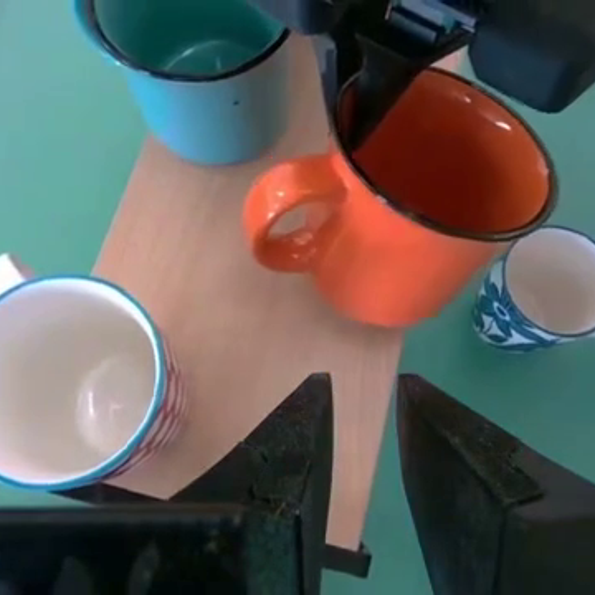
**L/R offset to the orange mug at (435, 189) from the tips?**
right: 0.050 metres

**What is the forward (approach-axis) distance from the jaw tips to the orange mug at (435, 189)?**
roughly 0.182 metres

